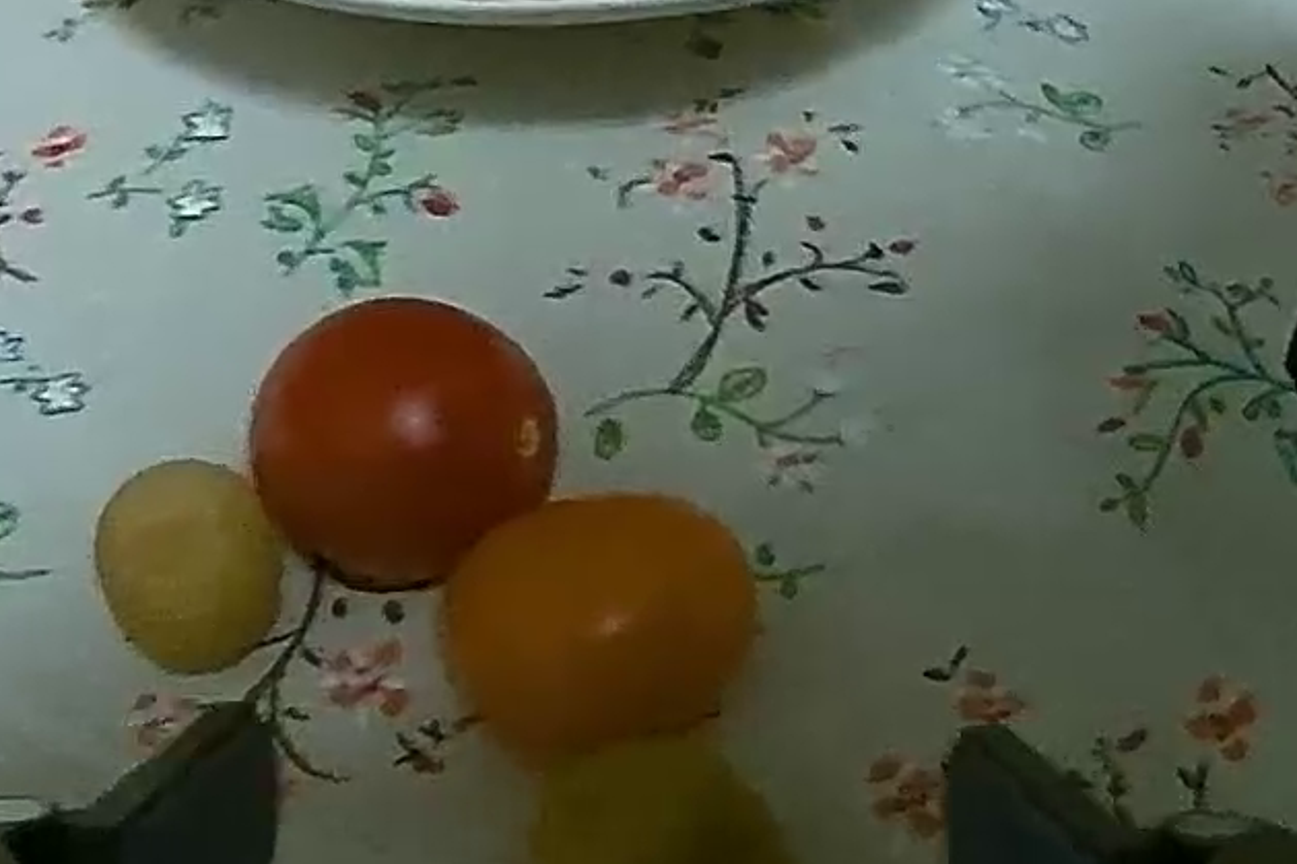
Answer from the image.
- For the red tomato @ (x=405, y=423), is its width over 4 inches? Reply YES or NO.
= NO
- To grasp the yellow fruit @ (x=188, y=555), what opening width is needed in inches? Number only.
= 0.9
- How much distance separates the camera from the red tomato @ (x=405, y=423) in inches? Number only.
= 7.3
